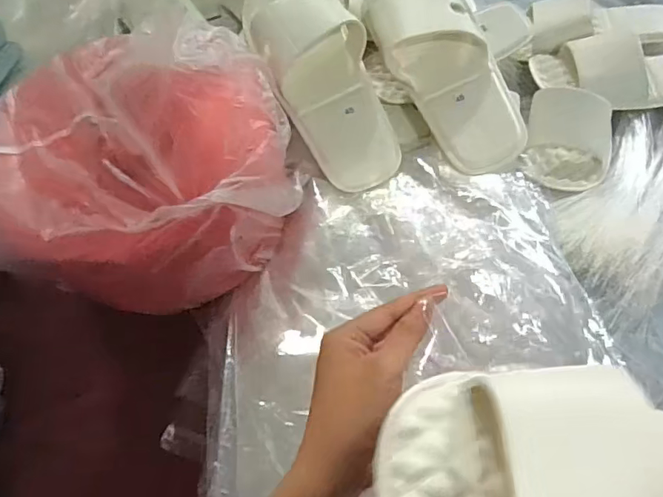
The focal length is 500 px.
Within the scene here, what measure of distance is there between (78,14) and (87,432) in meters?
0.501

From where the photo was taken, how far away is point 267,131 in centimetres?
45.8

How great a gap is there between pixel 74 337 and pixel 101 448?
11.6cm

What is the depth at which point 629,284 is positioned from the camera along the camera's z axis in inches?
18.28

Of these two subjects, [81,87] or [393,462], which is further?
[81,87]

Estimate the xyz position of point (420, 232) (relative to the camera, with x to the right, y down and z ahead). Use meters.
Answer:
(0.088, -0.016, 0.484)

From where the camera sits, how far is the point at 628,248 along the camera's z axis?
47.1cm

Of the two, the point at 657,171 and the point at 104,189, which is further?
the point at 657,171

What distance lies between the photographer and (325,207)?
1.686ft

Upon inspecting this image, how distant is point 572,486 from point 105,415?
1.309 ft

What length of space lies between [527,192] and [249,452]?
0.346 m

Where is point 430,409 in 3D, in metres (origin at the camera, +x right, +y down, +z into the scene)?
(0.054, 0.086, 0.269)

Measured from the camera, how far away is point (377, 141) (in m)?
0.540

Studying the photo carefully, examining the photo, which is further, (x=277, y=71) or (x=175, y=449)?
(x=277, y=71)

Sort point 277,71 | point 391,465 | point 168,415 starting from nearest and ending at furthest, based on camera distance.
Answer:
point 391,465 < point 168,415 < point 277,71

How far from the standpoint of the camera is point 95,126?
0.462 meters

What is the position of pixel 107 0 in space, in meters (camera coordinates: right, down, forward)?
(-0.304, -0.340, 0.693)

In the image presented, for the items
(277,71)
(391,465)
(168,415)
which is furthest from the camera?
(277,71)

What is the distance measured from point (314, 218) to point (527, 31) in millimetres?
370

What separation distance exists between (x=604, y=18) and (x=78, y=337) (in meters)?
0.723

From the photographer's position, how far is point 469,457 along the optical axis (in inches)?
10.28

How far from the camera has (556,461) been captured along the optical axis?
0.831ft

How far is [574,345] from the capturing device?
1.164 feet
